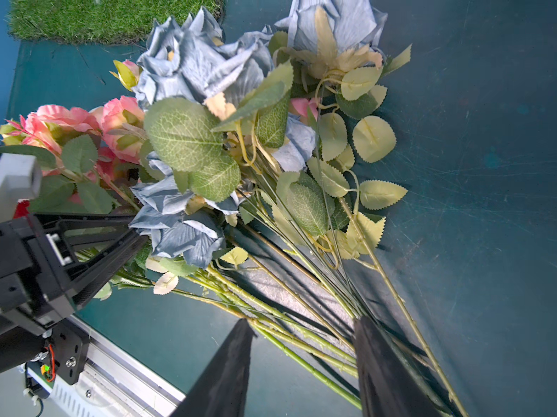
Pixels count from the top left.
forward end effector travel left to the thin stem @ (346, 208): 134mm.
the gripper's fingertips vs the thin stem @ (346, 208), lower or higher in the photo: Lower.
